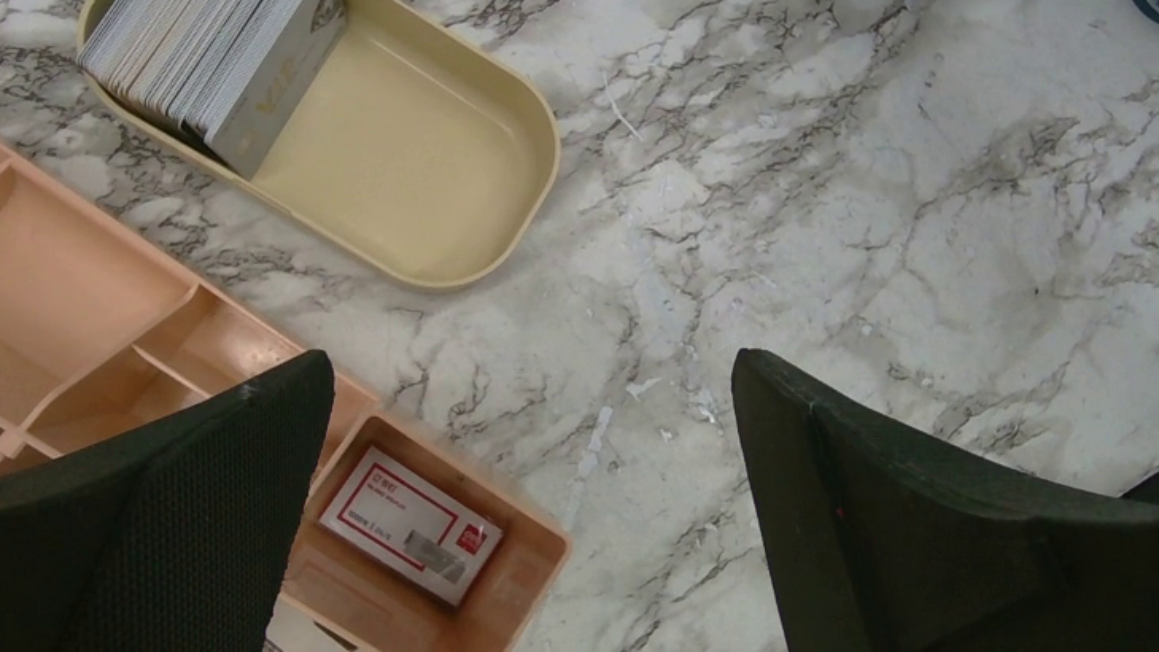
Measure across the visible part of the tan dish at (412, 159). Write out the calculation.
True size ≈ 10.4 cm
Edge pixels: (275, 205), (398, 2)
Size in the image = √((398 − 275)² + (205 − 2)²) = 237 px
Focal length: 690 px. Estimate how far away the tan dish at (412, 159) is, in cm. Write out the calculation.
Distance from the camera = focal length × true size ÷ size in the image = 690 × 10.4 ÷ 237 = 30.3 cm
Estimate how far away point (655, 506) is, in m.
0.33
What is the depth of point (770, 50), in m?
0.37
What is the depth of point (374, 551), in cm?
28.5
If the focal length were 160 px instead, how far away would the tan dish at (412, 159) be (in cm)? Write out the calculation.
Distance from the camera = focal length × true size ÷ size in the image = 160 × 10.4 ÷ 237 = 7.0 cm
